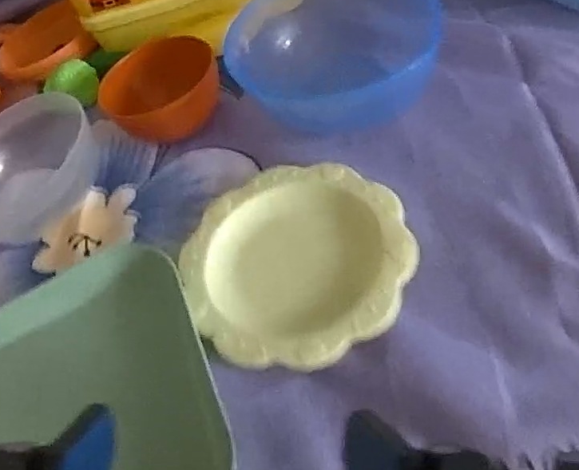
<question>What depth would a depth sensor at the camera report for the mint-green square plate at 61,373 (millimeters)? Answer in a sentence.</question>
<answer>From the viewpoint of this photo, the mint-green square plate at 61,373 is 240 millimeters away.</answer>
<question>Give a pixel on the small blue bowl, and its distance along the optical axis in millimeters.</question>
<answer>333,46, 317 millimeters</answer>
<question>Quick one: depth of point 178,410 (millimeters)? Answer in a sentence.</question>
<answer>The estimated depth of point 178,410 from the camera is 212 millimeters.</answer>
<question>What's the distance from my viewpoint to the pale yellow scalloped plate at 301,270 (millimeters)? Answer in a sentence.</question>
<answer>From the lens, the pale yellow scalloped plate at 301,270 is about 240 millimeters away.</answer>
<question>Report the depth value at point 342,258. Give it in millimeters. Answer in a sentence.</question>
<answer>The depth of point 342,258 is 238 millimeters.</answer>
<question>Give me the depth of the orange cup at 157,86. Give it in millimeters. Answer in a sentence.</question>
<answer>The distance between the lens and the orange cup at 157,86 is 315 millimeters.</answer>
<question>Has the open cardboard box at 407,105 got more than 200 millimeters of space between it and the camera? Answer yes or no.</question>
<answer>No open cardboard box in view, so I can't say.</answer>
